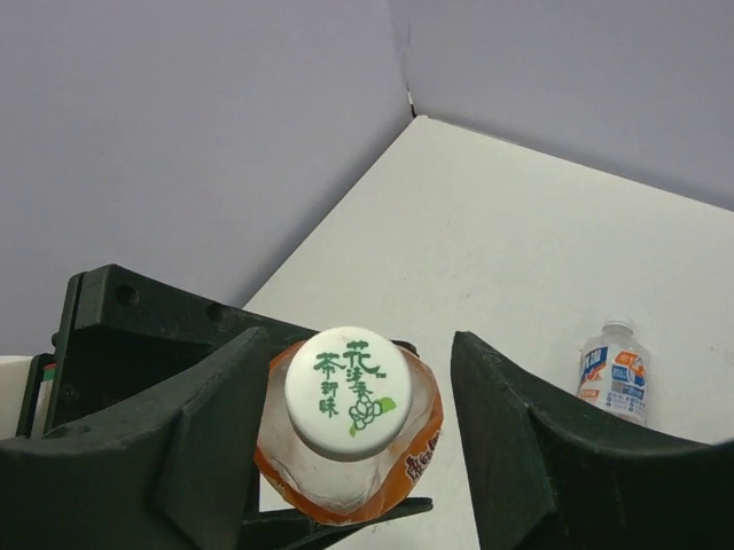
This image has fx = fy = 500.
The estimated depth of pixel column 499, row 193 from the camera is 770 mm.
Checking pixel column 127, row 462 against pixel column 702, row 115, the one with less depth is pixel column 127, row 462.
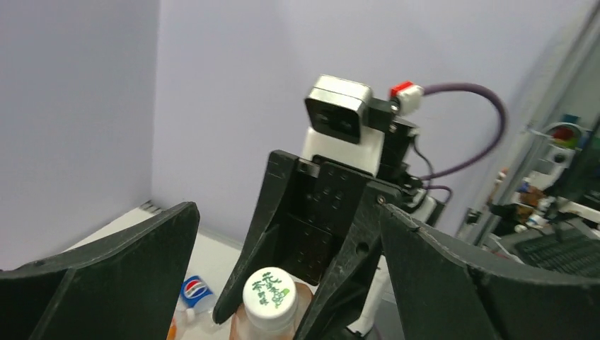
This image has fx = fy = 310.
The estimated depth of pixel column 191, row 264 from the camera is 895 mm.
Checking pixel column 456, row 188 against pixel column 543, row 72, the one with less depth is pixel column 543, row 72.
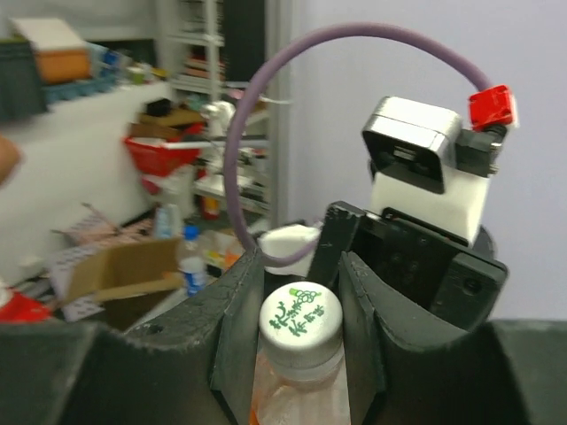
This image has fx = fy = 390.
The estimated depth of pixel column 280, row 88 from the camera is 646 mm.
Checking pixel column 195, row 43 against pixel column 58, row 90, the one with less depth is pixel column 58, row 90.
